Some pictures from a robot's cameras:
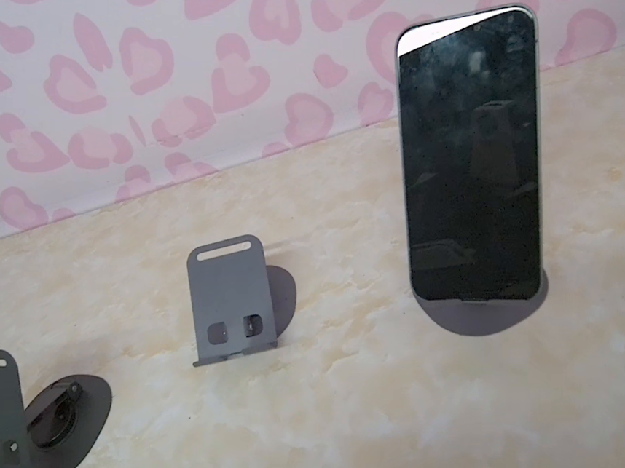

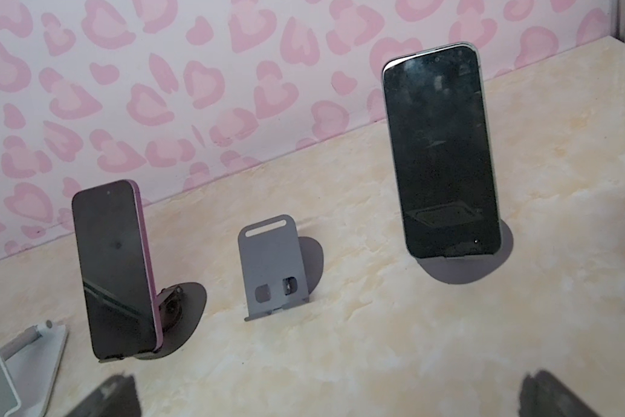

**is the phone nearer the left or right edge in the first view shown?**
right

